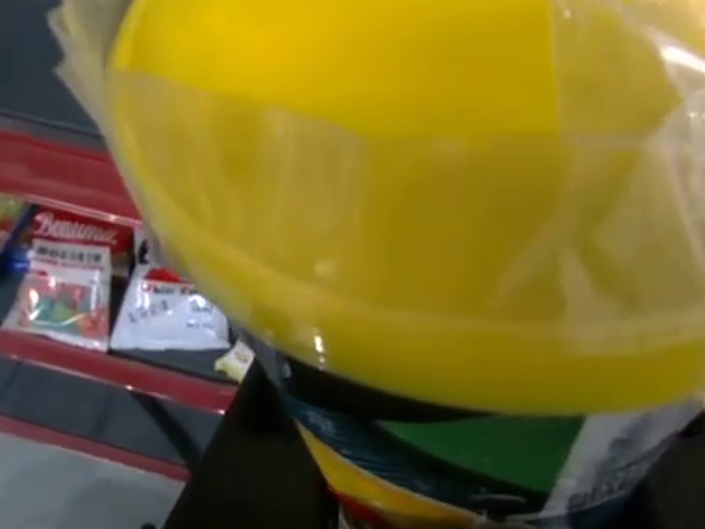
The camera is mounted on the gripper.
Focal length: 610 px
> Is the distance from the camera to point <54, 252> smaller than the distance from the camera to point <30, 420>?
A: Yes
B: No
A
> Measure point <17, 430> to point <82, 465>, straight line.
A: 124 millimeters
B: 191 millimeters
A
> Guess how far point <100, 413> is from the lens.
A: 3019 millimeters
B: 1810 millimeters
C: 1086 millimeters
C
> How far does the camera sit from point <80, 269>?
A: 1374 millimeters
B: 737 millimeters
B
> Let me know the depth of point <82, 465>.
A: 268 millimeters
B: 1096 millimeters
C: 542 millimeters
D: 132 millimeters
B
> Tell me whether point <126, 332> is closer to the camera than point <17, 430>.
A: Yes
B: No
A
